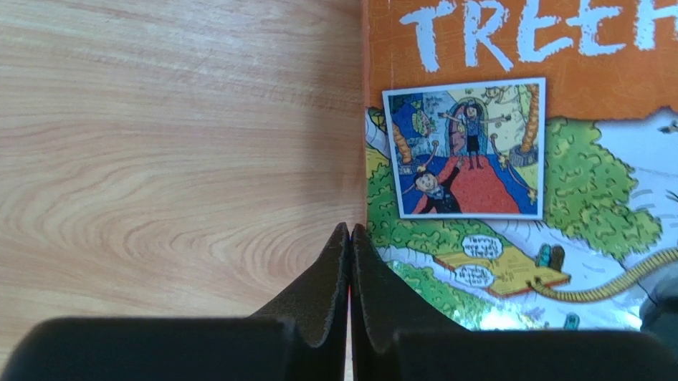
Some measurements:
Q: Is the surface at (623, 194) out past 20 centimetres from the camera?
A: No
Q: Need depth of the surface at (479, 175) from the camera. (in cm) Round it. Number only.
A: 13
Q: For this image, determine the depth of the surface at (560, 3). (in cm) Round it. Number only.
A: 11
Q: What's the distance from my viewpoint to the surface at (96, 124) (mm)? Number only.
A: 146
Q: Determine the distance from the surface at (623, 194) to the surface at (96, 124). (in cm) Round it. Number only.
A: 15
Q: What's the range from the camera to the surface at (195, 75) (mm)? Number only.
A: 137
